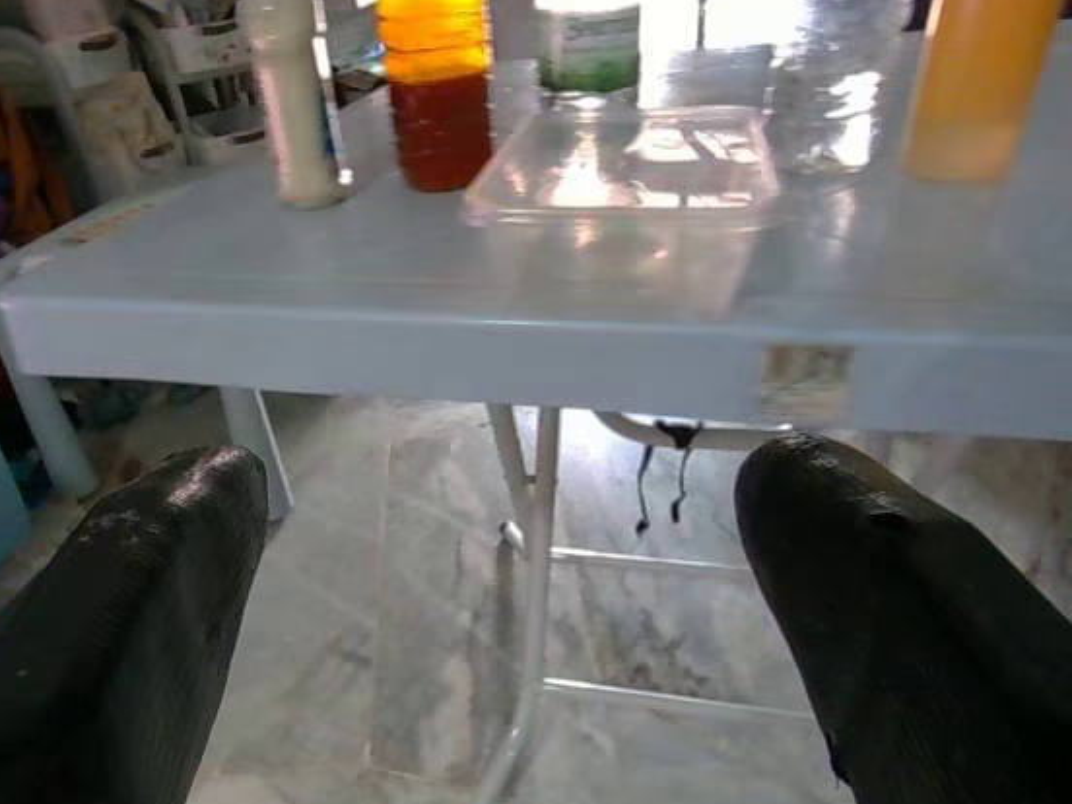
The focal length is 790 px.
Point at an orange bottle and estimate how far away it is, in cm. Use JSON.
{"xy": [435, 32], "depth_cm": 45.0}
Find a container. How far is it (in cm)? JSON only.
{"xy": [991, 26], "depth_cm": 39.3}
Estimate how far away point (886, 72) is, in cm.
42.5
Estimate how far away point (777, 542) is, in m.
0.09
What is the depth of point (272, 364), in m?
0.38
